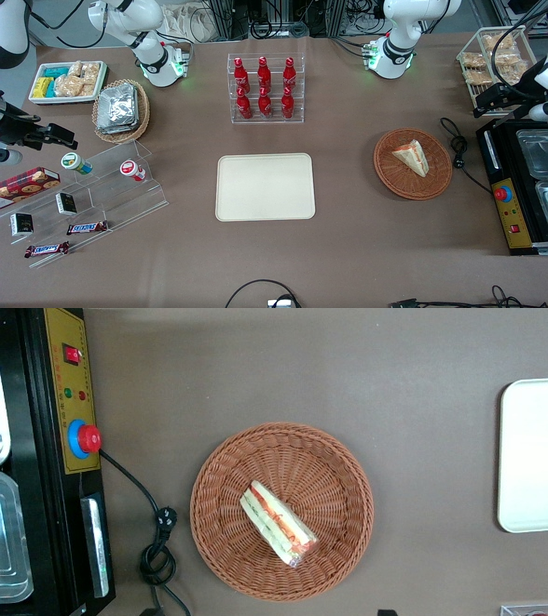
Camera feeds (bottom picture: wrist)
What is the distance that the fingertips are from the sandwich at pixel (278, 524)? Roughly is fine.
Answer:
approximately 37 centimeters
